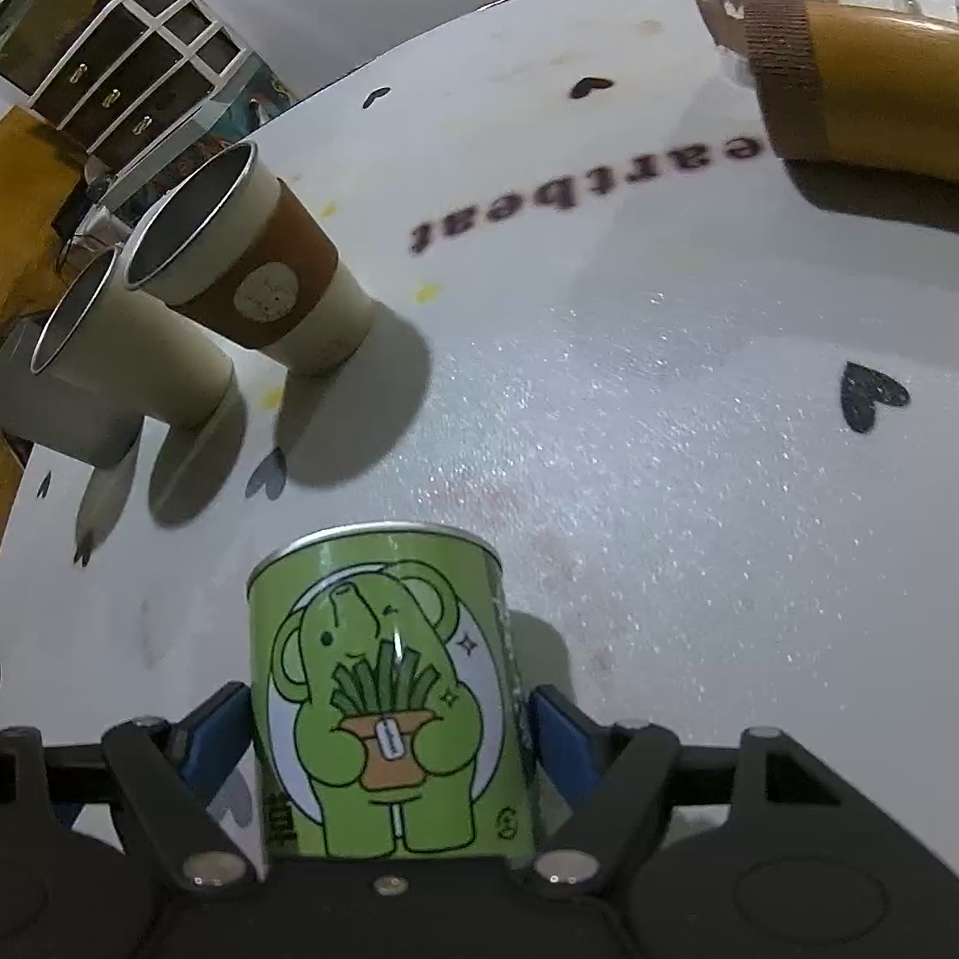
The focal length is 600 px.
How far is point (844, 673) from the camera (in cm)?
12.0
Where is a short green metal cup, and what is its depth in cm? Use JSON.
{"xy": [386, 697], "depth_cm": 10.9}
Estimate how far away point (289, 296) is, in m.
0.234
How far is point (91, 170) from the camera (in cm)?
102.7
